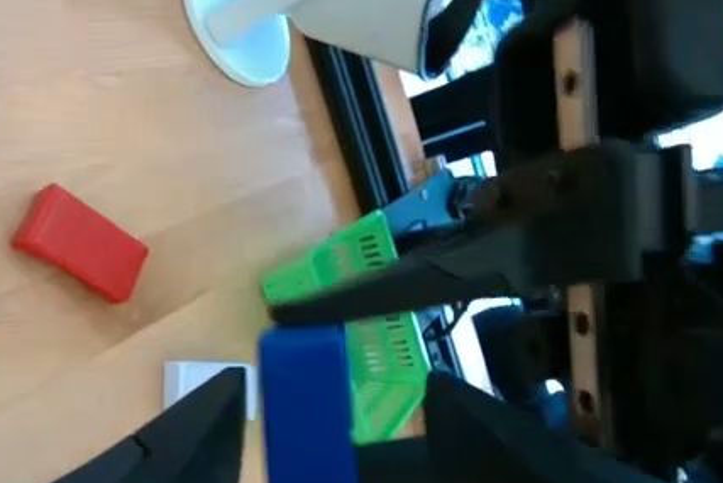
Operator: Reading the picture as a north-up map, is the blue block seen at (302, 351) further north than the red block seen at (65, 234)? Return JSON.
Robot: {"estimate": "no"}
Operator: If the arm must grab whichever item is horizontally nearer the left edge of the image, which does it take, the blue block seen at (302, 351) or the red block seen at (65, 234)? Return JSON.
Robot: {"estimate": "the red block"}
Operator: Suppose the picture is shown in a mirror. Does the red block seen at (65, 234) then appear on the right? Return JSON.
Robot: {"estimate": "yes"}
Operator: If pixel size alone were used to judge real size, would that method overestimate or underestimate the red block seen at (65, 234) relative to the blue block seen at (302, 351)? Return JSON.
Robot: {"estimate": "underestimate"}
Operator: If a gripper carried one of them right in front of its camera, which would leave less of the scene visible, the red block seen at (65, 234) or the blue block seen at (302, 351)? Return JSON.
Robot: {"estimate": "the red block"}
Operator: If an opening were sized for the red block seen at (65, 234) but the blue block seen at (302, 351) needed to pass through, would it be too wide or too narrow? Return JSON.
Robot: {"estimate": "too wide"}
